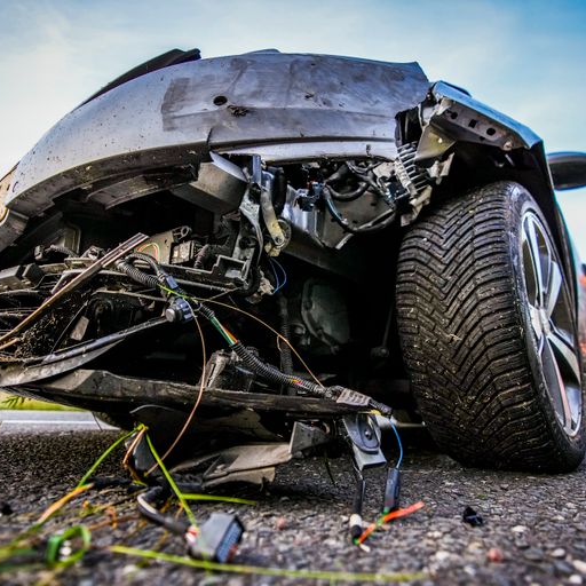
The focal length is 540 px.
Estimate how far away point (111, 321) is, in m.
1.12
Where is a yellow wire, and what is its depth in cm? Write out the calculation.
Pixel: (269, 329)
Endpoints: (192, 298), (323, 383)
Span in the image = √((323 − 192)² + (383 − 298)²) = 156 px
Actual span ≈ 34.1 cm
Depth = focal length × actual span ÷ span in the image = 540 × 34.1 ÷ 156 = 118.0 cm
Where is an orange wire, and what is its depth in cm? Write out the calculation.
Pixel: (197, 398)
Endpoints: (145, 476), (200, 324)
Span in the image = √((200 − 145)² + (476 − 324)²) = 162 px
Actual span ≈ 28.7 cm
Depth = focal length × actual span ÷ span in the image = 540 × 28.7 ÷ 162 = 95.7 cm
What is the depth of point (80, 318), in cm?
107.4
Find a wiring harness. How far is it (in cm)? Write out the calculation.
Pixel: (246, 356)
Endpoints: (118, 262), (388, 413)
Span in the image = √((388 − 118)² + (413 − 262)²) = 309 px
Actual span ≈ 57.0 cm
Depth = focal length × actual span ÷ span in the image = 540 × 57.0 ÷ 309 = 99.6 cm
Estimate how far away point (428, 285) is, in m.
1.22
